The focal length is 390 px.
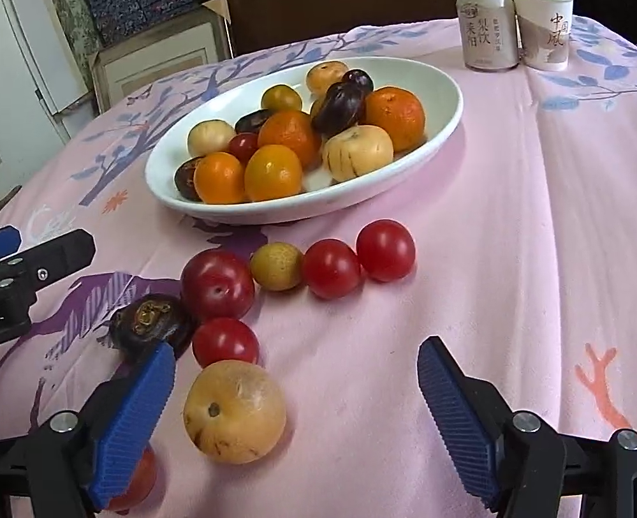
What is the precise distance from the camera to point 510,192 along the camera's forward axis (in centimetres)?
21.7

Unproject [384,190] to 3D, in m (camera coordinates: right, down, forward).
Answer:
(0.039, -0.040, 0.225)

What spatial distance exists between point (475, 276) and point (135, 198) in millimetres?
291

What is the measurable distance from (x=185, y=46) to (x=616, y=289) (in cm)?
136.3

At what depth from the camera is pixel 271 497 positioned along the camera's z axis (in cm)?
13.1

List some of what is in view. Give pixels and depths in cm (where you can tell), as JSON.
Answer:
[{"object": "pale yellow fruit", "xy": [235, 420], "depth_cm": 13.0}, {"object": "white plate", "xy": [442, 112]}]

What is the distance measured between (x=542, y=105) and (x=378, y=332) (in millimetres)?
251

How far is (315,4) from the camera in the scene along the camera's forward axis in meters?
1.014

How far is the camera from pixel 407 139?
24.7 centimetres

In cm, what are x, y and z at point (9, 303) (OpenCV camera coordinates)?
(-10.1, 1.6, 10.0)

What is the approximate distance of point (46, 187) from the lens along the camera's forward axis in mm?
409

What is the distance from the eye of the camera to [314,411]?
155 mm

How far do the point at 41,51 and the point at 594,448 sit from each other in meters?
1.710

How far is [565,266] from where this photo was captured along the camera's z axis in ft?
0.550

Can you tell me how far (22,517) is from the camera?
0.418 feet

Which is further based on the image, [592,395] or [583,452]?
[592,395]

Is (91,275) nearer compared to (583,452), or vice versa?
(583,452)

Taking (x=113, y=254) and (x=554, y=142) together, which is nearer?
(x=554, y=142)
